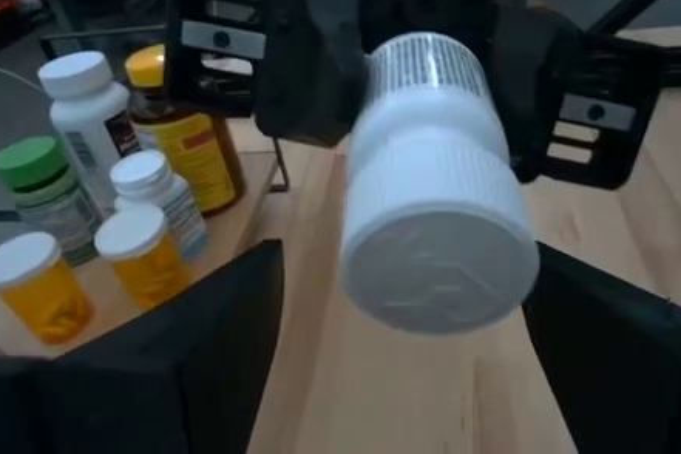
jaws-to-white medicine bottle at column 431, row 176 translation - right 0.001 metres, up 0.029 metres and back 0.021 metres
